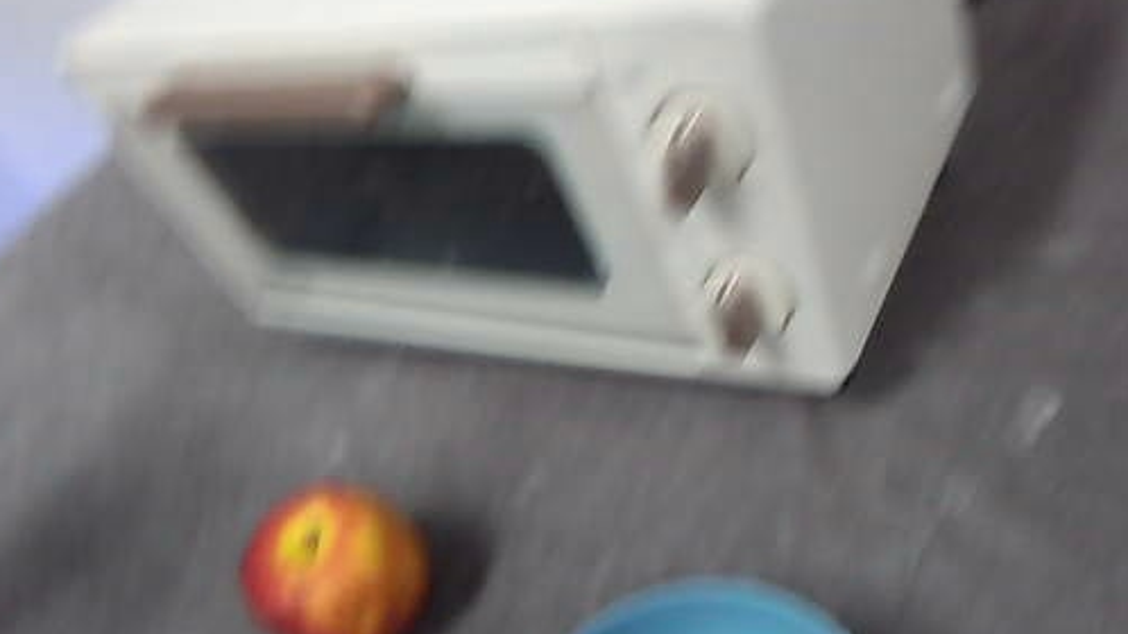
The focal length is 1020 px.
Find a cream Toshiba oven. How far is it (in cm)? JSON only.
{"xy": [621, 132], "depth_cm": 36.0}
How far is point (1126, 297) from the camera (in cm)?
43.9
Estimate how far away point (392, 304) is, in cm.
53.9
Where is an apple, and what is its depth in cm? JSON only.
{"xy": [336, 562], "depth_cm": 40.8}
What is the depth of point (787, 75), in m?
0.319
